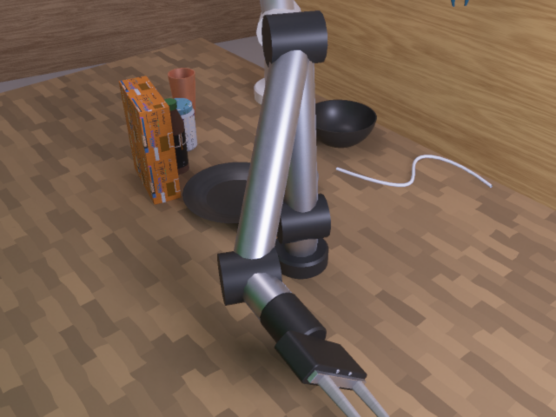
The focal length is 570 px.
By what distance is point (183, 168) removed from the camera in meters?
1.22

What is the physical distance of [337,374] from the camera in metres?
0.68

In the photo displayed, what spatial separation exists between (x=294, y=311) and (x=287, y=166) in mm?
204

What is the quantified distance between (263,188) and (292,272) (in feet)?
0.71

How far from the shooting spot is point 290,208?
908 mm

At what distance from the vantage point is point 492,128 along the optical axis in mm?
1533

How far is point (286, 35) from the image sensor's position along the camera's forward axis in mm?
785

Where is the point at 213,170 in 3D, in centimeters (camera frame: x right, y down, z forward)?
(-13.6, -7.9, 120.6)

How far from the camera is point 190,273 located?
97.7 centimetres

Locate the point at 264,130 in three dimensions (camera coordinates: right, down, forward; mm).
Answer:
(-19, -108, 794)

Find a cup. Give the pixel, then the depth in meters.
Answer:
(183, 84), 1.355 meters

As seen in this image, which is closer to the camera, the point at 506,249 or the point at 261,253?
the point at 261,253

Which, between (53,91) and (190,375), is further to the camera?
(53,91)

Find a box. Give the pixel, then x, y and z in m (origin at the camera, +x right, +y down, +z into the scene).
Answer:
[150, 138], at (-0.233, -0.128, 1.052)

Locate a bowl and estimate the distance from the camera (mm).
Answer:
[343, 122], 1370 mm

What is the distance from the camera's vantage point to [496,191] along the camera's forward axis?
116.5cm

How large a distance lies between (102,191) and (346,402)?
2.438 feet

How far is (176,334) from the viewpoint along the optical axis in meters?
0.87

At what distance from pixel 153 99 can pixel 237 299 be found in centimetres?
46.1

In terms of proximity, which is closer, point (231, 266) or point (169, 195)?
point (231, 266)
